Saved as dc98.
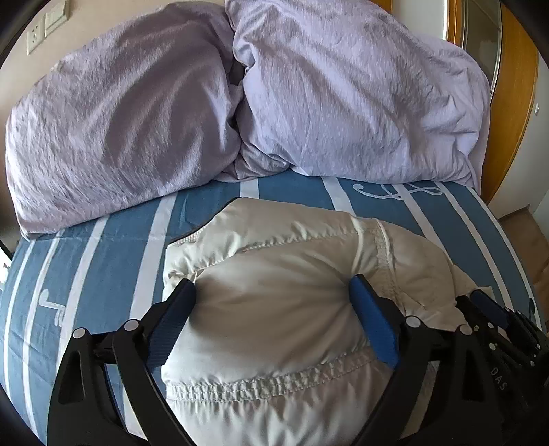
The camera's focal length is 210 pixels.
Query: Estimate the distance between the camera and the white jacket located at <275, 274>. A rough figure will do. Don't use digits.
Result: eleven centimetres
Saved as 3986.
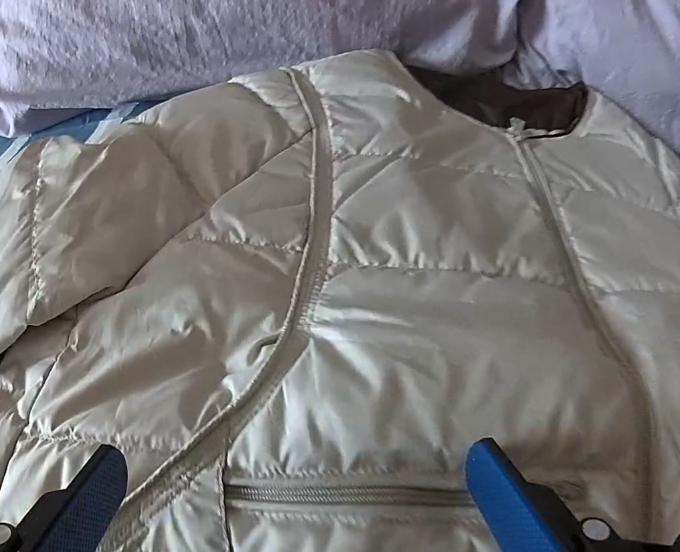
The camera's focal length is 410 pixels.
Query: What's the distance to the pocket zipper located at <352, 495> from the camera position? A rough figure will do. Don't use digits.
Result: ten centimetres
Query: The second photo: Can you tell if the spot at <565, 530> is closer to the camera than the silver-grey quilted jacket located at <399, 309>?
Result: yes
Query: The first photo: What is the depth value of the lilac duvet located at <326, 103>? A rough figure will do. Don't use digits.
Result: twenty-three centimetres
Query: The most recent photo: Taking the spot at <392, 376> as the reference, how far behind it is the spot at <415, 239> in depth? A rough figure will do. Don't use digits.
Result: six centimetres
